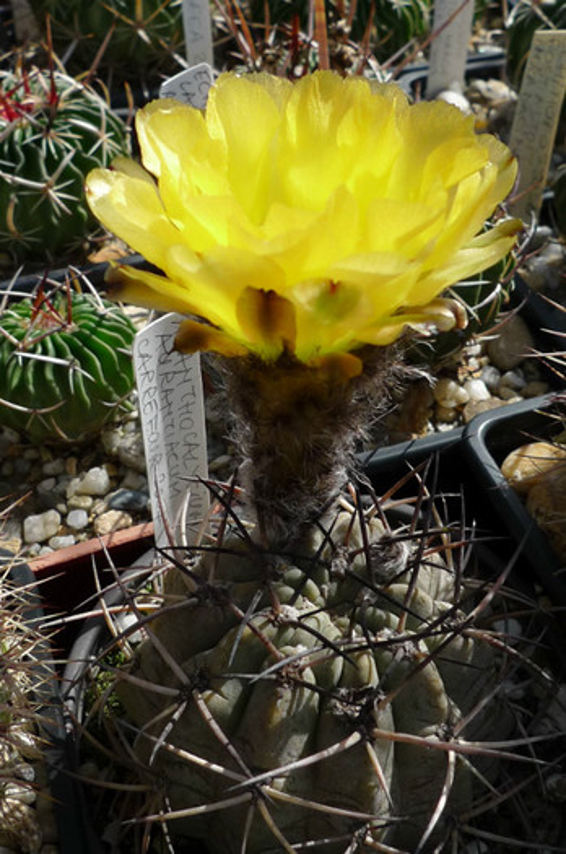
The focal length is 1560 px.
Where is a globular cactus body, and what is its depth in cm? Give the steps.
Location: (311, 695)
Endpoints: (139, 747), (483, 646)
Size in pixels = √((483 - 139)² + (747 - 646)²) = 359 px
Physical size ≈ 5.1 cm
Depth = focal length · physical size / size in pixels = 1560 · 5.1 / 359 = 22.2 cm
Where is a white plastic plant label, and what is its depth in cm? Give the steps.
Location: (171, 431)
Endpoints: (161, 318), (182, 544)
Size in pixels = √((182 - 161)² + (544 - 318)²) = 227 px
Physical size ≈ 3.8 cm
Depth = focal length · physical size / size in pixels = 1560 · 3.8 / 227 = 26.1 cm
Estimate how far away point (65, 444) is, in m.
0.350
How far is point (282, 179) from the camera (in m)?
0.199
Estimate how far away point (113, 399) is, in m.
0.337
